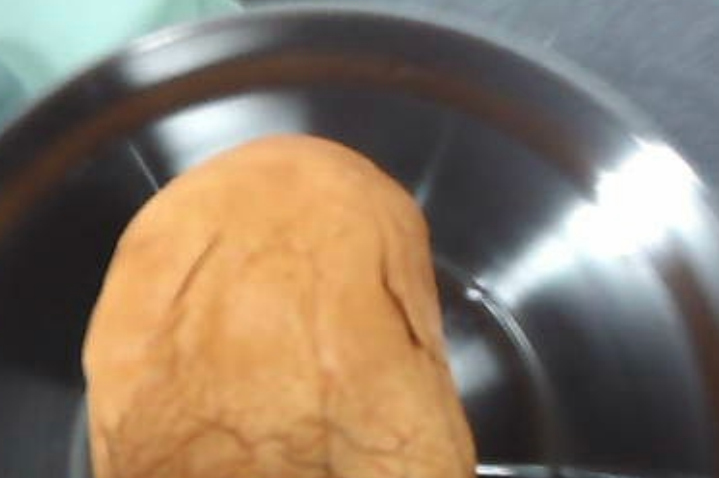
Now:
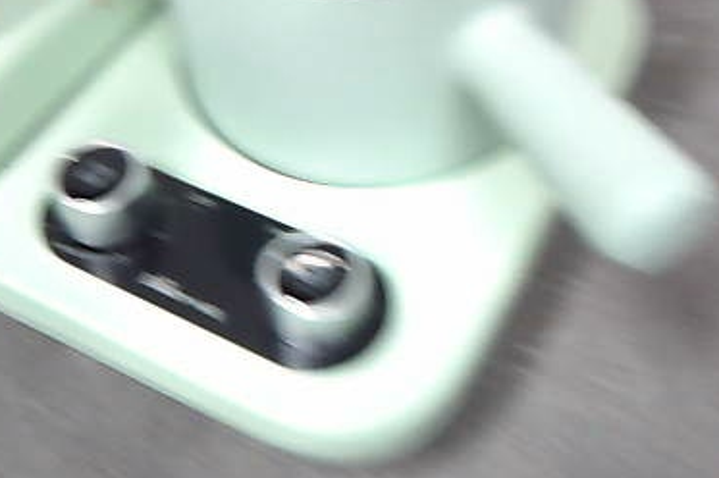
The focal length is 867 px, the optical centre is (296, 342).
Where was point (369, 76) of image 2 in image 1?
out of view
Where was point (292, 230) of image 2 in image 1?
out of view
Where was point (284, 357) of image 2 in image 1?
out of view
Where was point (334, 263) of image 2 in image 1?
out of view
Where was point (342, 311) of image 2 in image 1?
out of view
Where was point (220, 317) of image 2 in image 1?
out of view
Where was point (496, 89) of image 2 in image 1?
out of view
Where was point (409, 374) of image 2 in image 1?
out of view
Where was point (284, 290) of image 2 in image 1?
out of view
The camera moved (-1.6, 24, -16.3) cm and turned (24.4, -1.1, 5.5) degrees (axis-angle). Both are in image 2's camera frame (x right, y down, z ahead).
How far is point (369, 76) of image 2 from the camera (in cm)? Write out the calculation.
Same point in image 1: out of view, so can't triangulate
Depth ≈ 27.1 cm
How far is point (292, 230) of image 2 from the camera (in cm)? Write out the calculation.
Same point in image 1: out of view, so can't triangulate
Depth ≈ 30.7 cm
